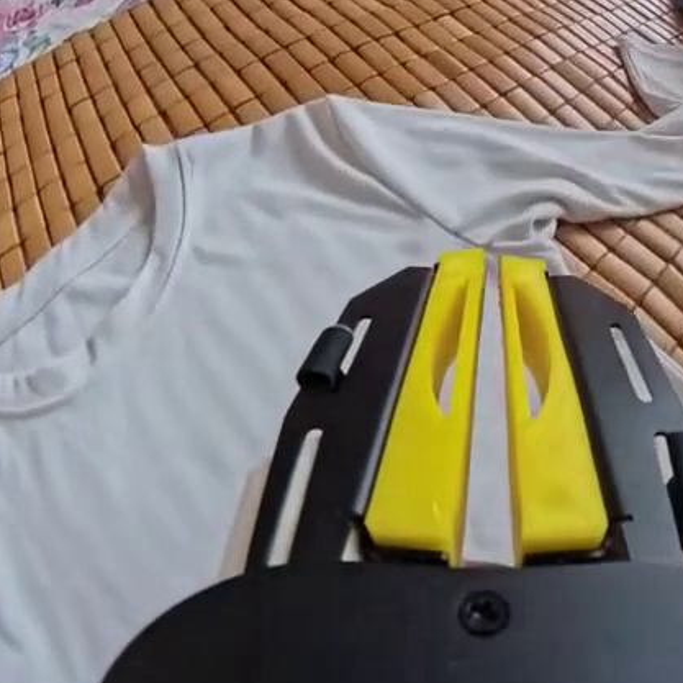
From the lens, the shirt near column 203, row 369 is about 34cm away.
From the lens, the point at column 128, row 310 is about 36cm away.
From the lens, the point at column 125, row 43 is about 51cm away.
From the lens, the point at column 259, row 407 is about 33cm away.
